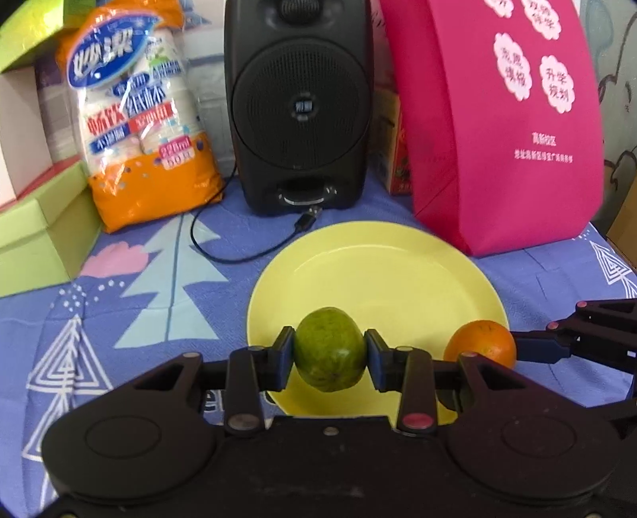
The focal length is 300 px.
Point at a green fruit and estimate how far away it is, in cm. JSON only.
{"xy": [330, 351], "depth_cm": 12.7}
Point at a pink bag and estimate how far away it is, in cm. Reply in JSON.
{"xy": [496, 79], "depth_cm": 19.6}
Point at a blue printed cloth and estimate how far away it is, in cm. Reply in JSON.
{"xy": [147, 301], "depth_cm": 21.1}
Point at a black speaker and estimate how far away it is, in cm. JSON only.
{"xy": [299, 60], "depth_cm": 19.5}
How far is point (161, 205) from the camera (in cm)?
26.5
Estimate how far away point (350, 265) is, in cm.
24.4
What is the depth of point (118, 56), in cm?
17.4
